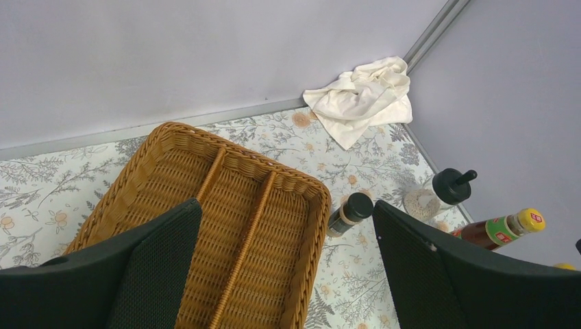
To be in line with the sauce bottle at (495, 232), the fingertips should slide 31.0 centimetres to the right.
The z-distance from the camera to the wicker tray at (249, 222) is 45.6 centimetres.
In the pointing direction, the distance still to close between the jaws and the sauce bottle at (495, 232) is 12.8 centimetres.
